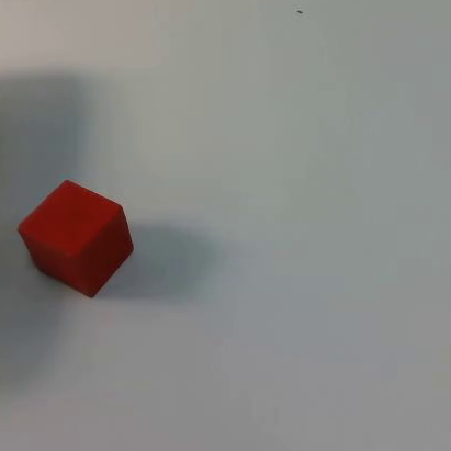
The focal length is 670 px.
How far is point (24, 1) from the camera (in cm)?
70.9
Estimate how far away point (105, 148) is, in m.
0.560
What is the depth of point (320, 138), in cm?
55.9
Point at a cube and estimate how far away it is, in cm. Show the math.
Position in the image: (76, 237)
Opposite edges: (41, 204), (117, 270)
Size in the image = √((117 - 41)² + (270 - 204)²) = 101 px
Physical size ≈ 6.9 cm
Depth = focal length × physical size / size in the image = 670 × 6.9 / 101 = 45.8 cm
